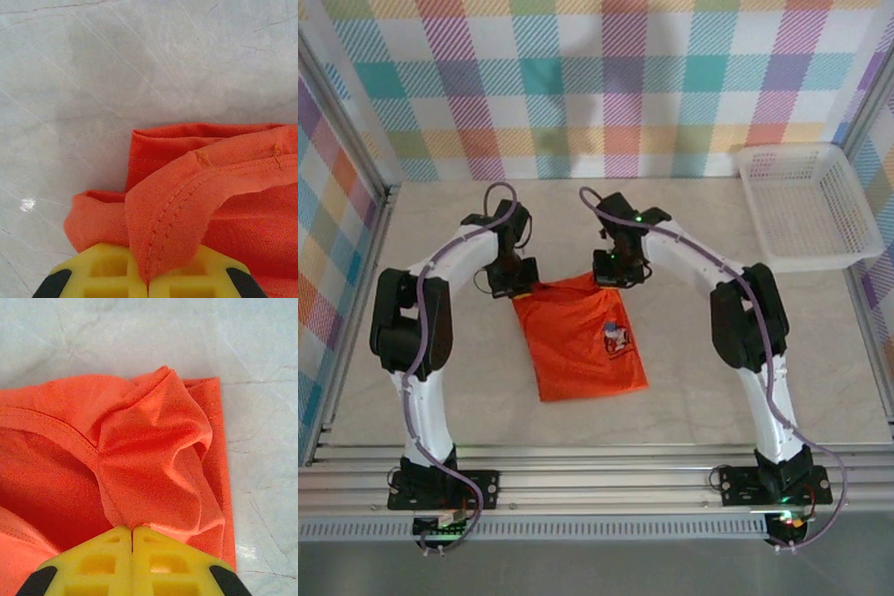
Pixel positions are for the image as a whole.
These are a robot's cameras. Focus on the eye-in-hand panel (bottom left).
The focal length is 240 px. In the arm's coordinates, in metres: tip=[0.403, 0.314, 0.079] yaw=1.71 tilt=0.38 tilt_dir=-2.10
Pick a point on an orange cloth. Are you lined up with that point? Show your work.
Orange cloth: pixel (143, 484)
Going straight down, the gripper lands at: (138, 527)
Offset right in the image ≈ -0.001 m
Offset up in the image ≈ 0.014 m
Image right, in the arm's axes = (cos(yaw), sin(yaw)) = (cos(1.71), sin(1.71)) = (-0.139, 0.990)
Image up, in the arm's axes = (-sin(yaw), cos(yaw)) = (-0.990, -0.139)
Move = offset right * image right + offset up * image up = -0.001 * (-0.139, 0.990) + 0.014 * (-0.990, -0.139) = (-0.014, -0.003) m
Goal = tip + move = (0.403, 0.314) + (-0.014, -0.003) = (0.389, 0.311) m
Length of the move = sqrt((-0.014)^2 + (-0.003)^2) = 0.014 m
Lined up (within 0.02 m)? 0.014 < 0.02, so yes
